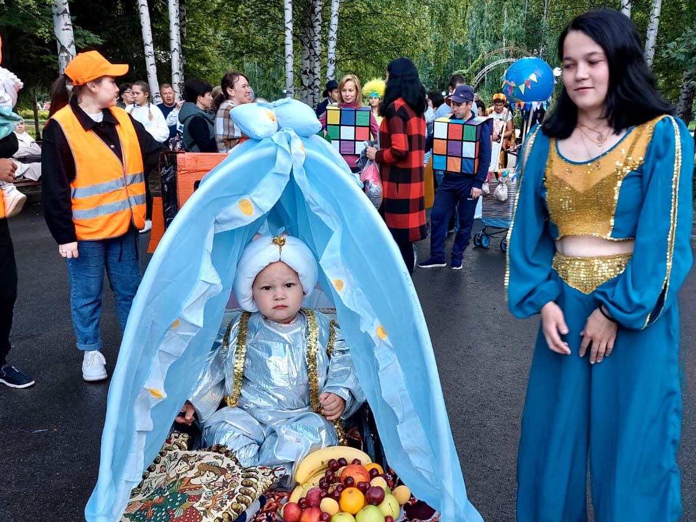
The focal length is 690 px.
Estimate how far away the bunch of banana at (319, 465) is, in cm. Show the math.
Opposite edges: (294, 479), (368, 455)
Physical size ≈ 29.6 cm
Apparent size = sqrt((368 - 294)^2 + (479 - 455)^2) = 78 px
Distance = focal length * physical size / apparent size = 690 * 29.6 / 78 = 261.8 cm
